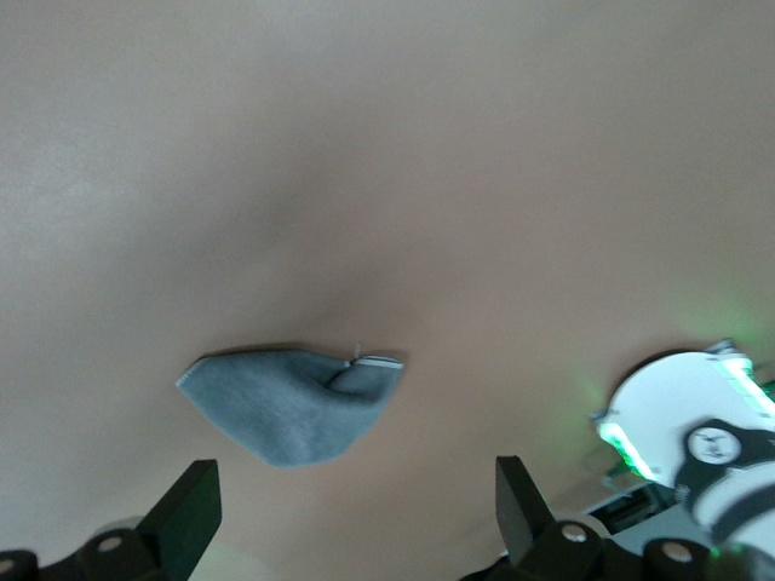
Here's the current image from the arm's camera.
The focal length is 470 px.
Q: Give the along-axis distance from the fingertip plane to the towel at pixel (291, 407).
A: Approx. 30.9 centimetres
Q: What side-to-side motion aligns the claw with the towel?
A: 8.8 centimetres left
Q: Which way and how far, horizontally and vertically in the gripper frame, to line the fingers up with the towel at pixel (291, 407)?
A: 8.8 centimetres left / 9.4 centimetres down
